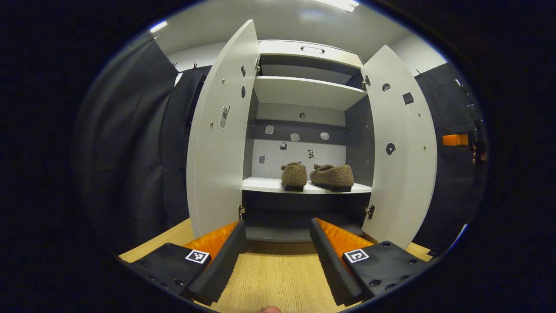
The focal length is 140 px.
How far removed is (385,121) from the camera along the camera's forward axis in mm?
351

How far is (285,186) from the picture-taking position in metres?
0.394

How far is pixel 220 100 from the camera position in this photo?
0.224 meters

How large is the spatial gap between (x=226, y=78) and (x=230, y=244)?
0.303m

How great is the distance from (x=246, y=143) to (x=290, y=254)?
0.562m

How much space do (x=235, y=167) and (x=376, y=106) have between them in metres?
0.556

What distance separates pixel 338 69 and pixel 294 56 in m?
0.233

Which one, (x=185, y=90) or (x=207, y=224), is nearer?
(x=207, y=224)

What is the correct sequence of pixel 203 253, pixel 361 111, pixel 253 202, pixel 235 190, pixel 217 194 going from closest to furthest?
pixel 203 253 < pixel 217 194 < pixel 235 190 < pixel 361 111 < pixel 253 202

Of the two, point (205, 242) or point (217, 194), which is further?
point (217, 194)

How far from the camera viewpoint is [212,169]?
225 mm

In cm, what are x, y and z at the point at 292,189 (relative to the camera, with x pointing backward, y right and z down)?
(-39.0, 4.4, 10.1)

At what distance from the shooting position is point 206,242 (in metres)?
0.085

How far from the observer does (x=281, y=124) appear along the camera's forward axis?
72.1 centimetres

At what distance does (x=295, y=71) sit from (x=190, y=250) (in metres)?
0.814

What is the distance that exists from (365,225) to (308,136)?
0.564 m

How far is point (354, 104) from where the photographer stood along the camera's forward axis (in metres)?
0.591

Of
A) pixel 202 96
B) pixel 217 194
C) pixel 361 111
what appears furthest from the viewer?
pixel 361 111

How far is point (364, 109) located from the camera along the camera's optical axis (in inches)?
19.84

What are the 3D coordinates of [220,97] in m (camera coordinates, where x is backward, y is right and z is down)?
(-0.218, -0.105, -0.130)

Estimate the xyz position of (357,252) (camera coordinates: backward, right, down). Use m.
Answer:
(-0.060, 0.054, 0.071)

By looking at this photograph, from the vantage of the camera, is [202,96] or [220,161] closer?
[202,96]

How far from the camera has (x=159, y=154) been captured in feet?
2.178
